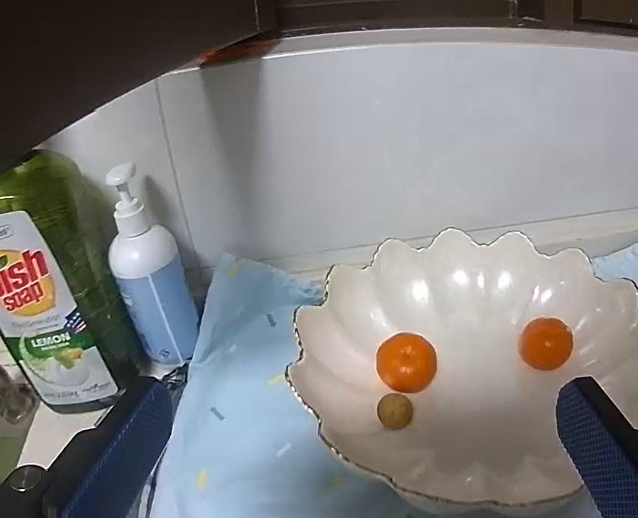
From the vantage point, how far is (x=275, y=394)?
14.56 inches

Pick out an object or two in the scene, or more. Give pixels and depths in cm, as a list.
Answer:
- white scalloped bowl (485, 293): 40.9 cm
- green dish soap bottle (35, 278): 29.4 cm
- white pump bottle (149, 278): 35.0 cm
- small olive-green fruit (393, 411): 31.4 cm

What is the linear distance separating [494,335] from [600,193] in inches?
8.24

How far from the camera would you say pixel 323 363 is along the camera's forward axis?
1.125ft

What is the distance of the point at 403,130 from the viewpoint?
0.384 m

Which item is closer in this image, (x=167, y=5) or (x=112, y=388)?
(x=167, y=5)

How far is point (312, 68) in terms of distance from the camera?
0.349 metres

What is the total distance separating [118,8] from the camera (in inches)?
5.57

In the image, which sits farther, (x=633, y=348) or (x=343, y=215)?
(x=343, y=215)

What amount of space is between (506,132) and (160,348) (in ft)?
1.194

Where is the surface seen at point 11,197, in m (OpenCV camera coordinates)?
(-0.211, -0.040, 0.268)

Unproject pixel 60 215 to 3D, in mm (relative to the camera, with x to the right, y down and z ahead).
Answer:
(-184, -29, 296)

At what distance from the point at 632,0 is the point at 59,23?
0.549 metres

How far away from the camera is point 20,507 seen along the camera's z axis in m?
0.061

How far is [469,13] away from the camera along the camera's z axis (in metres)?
0.436

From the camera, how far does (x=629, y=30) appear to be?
0.398m

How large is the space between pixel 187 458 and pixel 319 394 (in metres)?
0.113
